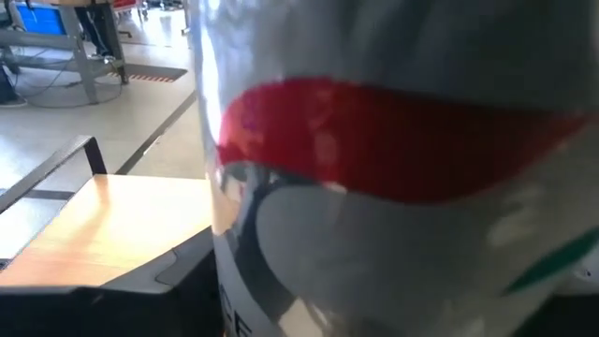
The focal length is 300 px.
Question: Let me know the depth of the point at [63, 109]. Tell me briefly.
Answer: The point at [63, 109] sits 2.42 m from the camera.

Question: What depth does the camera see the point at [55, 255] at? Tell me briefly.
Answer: The distance between the lens and the point at [55, 255] is 0.18 m.

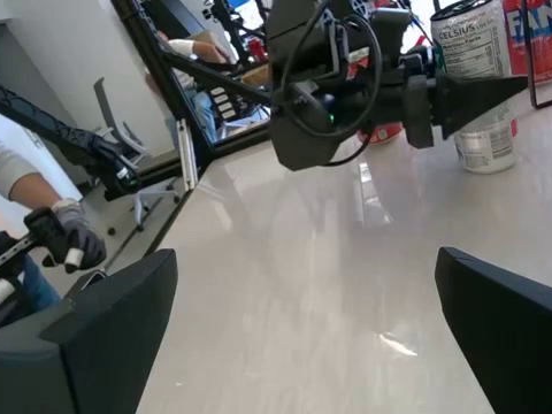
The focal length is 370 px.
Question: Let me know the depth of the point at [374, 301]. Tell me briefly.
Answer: The point at [374, 301] sits 0.31 m from the camera.

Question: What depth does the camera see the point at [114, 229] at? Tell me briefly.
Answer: The distance between the lens and the point at [114, 229] is 3.11 m.

